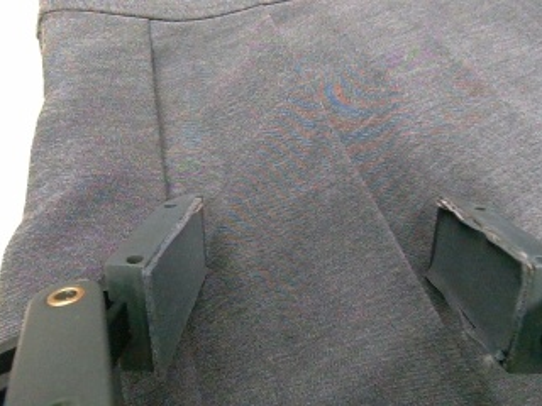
the surface at [451, 166] z-depth: 10.8 cm
lens-to-surface at [437, 325] distance: 7.9 cm
range the surface at [483, 376] to the surface at [434, 273]: 2.4 cm
